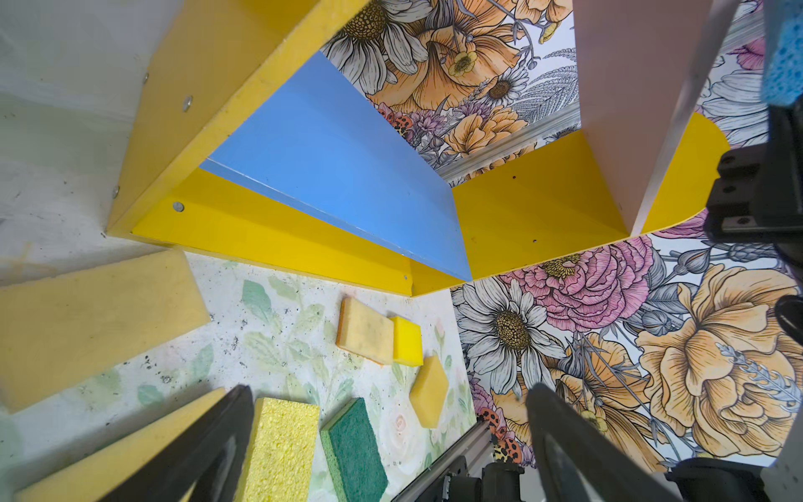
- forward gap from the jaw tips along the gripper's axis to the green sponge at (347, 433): 15.6 cm
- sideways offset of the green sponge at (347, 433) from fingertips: 5.3 cm left
